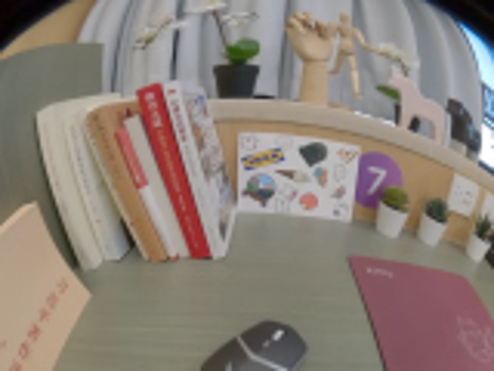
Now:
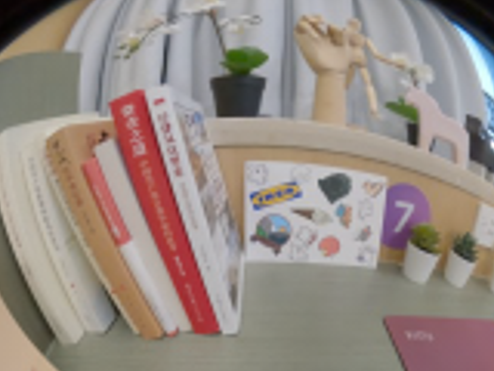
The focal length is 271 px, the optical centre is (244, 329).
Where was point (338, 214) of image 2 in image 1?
[315, 176]
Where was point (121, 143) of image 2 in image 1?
[144, 118]
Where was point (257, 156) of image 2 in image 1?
[249, 128]
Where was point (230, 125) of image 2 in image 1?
[226, 104]
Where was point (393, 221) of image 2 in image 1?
[366, 184]
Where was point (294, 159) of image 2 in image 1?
[279, 131]
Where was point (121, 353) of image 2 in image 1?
[133, 273]
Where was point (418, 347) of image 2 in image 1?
[375, 279]
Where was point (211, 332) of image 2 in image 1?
[204, 257]
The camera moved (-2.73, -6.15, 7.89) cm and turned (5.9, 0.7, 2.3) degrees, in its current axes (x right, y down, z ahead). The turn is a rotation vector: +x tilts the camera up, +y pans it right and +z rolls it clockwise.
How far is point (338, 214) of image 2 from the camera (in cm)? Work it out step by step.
Match in image 1: (315, 176)
Lens distortion: too large to triangulate
Depth ≈ 35.3 cm
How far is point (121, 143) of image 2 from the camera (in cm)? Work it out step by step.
Match in image 1: (144, 118)
Lens distortion: too large to triangulate
Depth ≈ 15.3 cm
